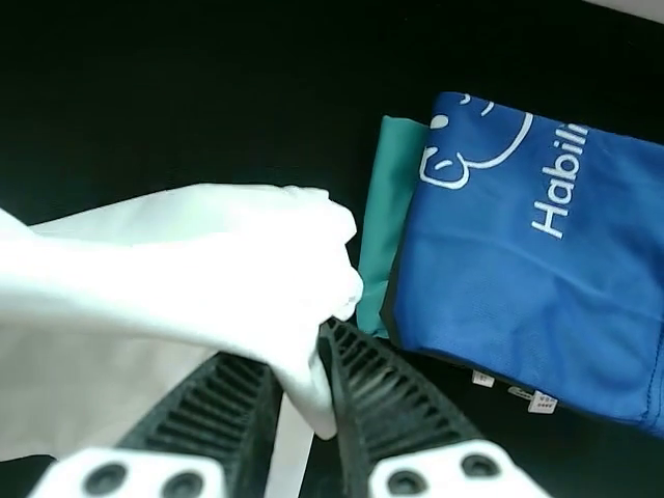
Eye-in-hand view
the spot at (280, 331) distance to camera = 0.12 m
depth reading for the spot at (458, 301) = 0.22 m
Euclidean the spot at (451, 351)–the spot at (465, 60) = 0.25 m
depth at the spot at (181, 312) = 0.12 m
